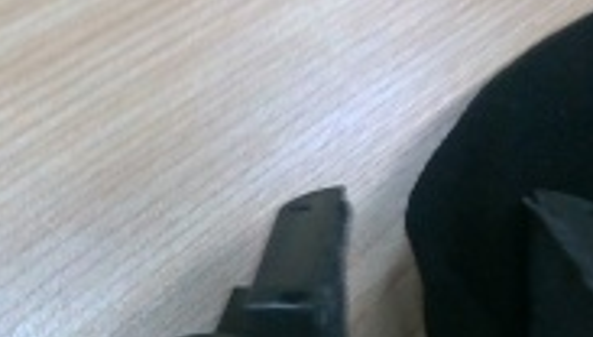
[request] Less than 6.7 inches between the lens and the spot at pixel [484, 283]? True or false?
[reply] true
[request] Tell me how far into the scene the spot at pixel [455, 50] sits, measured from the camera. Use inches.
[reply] 5.9 inches
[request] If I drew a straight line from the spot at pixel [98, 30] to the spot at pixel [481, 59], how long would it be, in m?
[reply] 0.078 metres
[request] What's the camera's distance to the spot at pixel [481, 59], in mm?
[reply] 148 millimetres
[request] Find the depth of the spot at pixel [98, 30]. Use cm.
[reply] 14.5 centimetres
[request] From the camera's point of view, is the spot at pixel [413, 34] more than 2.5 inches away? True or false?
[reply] true
